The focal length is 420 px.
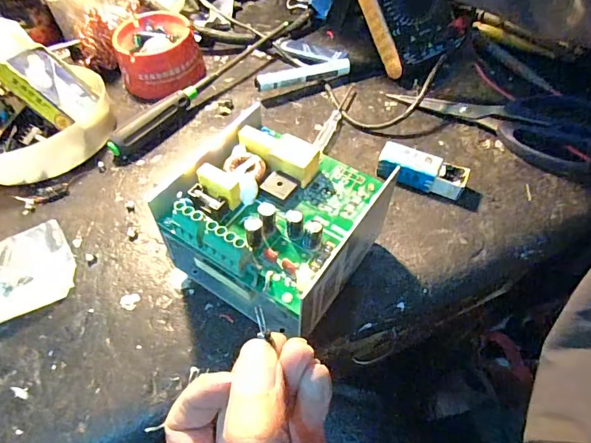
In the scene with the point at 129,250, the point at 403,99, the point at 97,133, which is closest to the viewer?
the point at 129,250

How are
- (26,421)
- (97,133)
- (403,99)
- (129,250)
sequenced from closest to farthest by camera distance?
(26,421), (129,250), (97,133), (403,99)

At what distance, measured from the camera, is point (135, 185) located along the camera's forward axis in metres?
0.350

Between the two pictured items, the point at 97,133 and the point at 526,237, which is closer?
the point at 526,237

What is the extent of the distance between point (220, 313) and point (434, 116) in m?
0.266

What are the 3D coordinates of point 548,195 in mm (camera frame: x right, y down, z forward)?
(200, -20, 343)

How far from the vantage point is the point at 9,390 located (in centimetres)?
25.8

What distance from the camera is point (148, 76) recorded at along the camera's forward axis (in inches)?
15.93

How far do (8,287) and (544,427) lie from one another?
40.5 cm

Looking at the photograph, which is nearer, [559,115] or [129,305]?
[129,305]

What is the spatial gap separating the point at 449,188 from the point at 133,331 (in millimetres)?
258

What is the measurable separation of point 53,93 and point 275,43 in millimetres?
231

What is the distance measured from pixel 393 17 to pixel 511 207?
0.685ft

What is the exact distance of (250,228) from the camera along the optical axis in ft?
0.754

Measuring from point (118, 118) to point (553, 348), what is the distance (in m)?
0.438

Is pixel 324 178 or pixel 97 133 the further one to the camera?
pixel 97 133

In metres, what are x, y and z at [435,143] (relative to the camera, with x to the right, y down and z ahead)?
(0.124, -0.069, 0.378)

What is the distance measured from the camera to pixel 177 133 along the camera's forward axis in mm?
389

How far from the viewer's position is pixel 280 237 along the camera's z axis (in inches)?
9.66

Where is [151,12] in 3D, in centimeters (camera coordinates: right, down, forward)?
(-15.2, -22.1, 43.2)

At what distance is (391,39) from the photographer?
403mm

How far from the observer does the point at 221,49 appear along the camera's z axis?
47.5 cm

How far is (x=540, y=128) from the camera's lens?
36.9 centimetres
